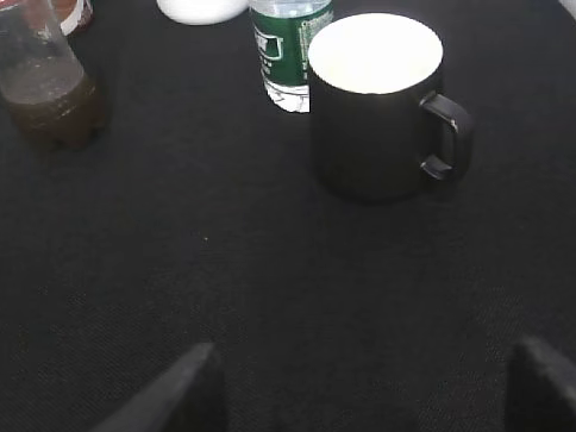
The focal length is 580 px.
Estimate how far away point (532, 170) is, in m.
0.367
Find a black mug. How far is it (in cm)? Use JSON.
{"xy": [379, 107], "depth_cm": 30.7}
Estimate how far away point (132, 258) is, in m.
0.338
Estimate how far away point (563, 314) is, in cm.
30.5
